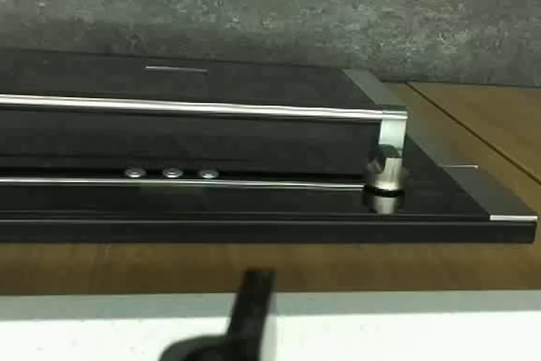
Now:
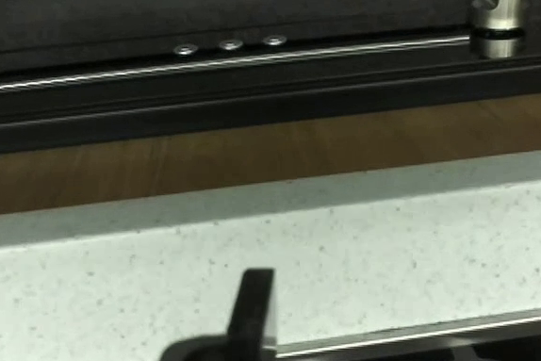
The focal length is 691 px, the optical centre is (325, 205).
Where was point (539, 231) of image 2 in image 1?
[379, 351]
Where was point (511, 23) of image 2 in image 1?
[393, 185]
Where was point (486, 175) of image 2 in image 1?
[344, 306]
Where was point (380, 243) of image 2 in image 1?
hidden
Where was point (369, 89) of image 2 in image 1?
[276, 225]
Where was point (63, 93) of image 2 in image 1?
[30, 199]
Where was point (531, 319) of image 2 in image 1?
out of view
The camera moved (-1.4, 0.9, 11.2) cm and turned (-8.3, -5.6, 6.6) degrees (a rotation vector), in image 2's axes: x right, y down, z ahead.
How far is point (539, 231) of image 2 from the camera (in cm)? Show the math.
Match in image 1: (379, 351)
Lens distortion: small
With the camera's turn undone = (379, 351) rotated by (8.3, 5.6, -6.6) degrees = (457, 239)
Parallax in x = 457 - 539 = -82 px
Pixels from centre = 457 - 325 = 132 px
Depth = (focal length * move right - pixels from centre * move ahead) / parallax = (691 * (-1.4) - 132 * 11.2) / (-82) = (-967.4 - 1478.4) / (-82) = -2445.8 / (-82) = 29.8 cm
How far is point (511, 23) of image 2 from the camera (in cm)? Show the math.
Match in image 1: (393, 185)
Lens distortion: small
With the camera's turn undone = (393, 185) rotated by (8.3, 5.6, -6.6) degrees = (455, 71)
Parallax in x = 455 - 511 = -56 px
Pixels from centre = 455 - 325 = 130 px
Depth = (focal length * move right - pixels from centre * move ahead) / parallax = (691 * (-1.4) - 130 * 11.2) / (-56) = (-967.4 - 1456) / (-56) = -2423.4 / (-56) = 43.3 cm
